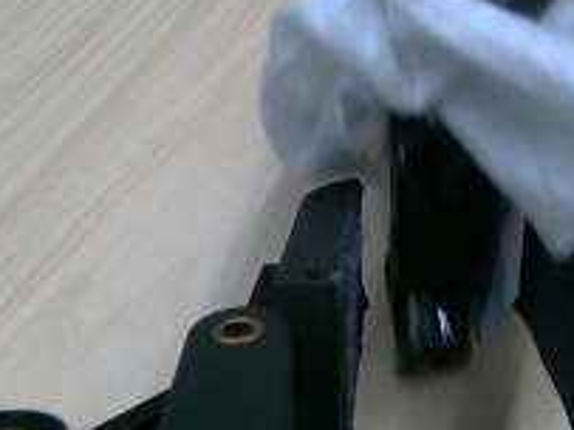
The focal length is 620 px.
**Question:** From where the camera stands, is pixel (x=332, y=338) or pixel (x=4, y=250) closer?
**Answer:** Pixel (x=332, y=338), I think.

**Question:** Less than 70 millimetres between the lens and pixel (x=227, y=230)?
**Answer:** no

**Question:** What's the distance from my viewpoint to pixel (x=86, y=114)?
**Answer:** Somewhere near 189 millimetres.

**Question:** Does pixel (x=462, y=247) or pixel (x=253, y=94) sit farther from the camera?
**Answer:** That would be pixel (x=253, y=94).

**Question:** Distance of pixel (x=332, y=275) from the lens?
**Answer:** Roughly 72 millimetres from the viewpoint.

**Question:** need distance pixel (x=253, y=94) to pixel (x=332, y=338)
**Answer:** 124 millimetres

